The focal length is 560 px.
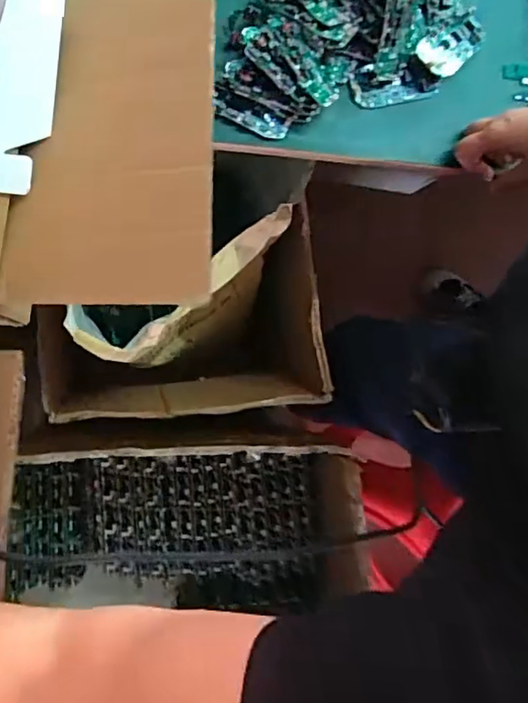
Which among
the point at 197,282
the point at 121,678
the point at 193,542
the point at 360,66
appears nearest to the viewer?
the point at 121,678

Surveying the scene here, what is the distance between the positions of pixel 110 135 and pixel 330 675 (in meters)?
0.330

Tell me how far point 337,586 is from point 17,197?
80.2 cm

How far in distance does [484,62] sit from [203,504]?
27.33 inches

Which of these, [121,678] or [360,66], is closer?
[121,678]

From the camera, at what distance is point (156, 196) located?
14.66 inches

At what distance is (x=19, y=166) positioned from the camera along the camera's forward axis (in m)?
0.384

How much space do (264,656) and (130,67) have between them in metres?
0.364

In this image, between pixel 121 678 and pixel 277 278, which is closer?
pixel 121 678

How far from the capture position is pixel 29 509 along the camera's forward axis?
33.65 inches

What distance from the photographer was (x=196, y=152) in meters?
0.366

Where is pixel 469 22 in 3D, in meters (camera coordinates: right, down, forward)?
(0.203, -0.340, 0.575)

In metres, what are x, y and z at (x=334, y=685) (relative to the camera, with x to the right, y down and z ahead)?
(0.016, 0.096, 0.208)

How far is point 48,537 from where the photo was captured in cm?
85.6

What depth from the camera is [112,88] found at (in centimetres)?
37.8

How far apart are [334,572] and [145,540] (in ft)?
0.957

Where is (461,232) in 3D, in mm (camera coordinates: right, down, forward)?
(298, -207, 974)

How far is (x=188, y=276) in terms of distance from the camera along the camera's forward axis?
1.200 feet

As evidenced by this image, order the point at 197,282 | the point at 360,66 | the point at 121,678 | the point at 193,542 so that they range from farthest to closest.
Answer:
the point at 193,542 > the point at 360,66 > the point at 197,282 > the point at 121,678

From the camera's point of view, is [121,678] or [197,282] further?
[197,282]

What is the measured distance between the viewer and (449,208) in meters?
0.964

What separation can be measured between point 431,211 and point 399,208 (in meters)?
0.048

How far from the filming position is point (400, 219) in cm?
97.2
